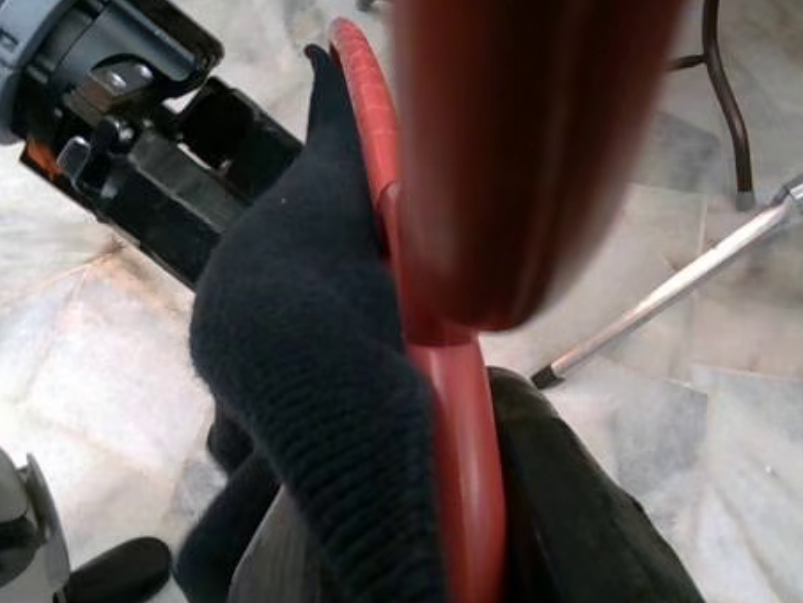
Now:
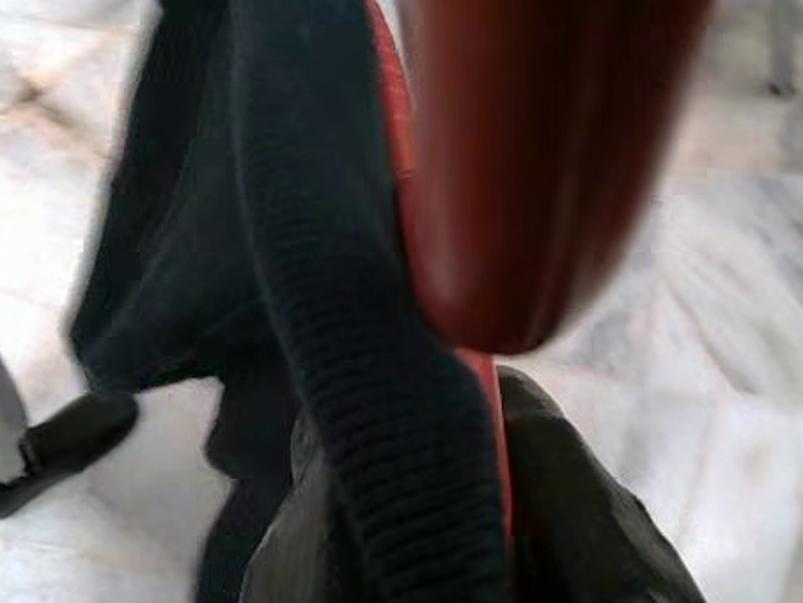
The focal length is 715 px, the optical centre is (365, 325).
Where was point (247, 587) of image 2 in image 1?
on the gripper
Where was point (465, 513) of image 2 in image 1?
on the gripper
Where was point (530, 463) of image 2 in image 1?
on the gripper
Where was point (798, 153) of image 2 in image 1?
out of view
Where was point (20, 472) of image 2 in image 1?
out of view
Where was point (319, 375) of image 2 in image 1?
on the gripper
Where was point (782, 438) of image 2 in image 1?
out of view
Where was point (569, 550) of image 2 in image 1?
on the gripper
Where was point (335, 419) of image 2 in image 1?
on the gripper
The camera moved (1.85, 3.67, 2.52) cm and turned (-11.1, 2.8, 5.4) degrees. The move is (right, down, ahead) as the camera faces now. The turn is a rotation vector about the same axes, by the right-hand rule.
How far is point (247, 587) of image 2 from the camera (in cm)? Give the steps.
Same point in image 1: it moves with the camera, so can't triangulate
Depth ≈ 6.5 cm
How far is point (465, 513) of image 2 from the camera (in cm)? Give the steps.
Same point in image 1: it moves with the camera, so can't triangulate
Depth ≈ 5.9 cm
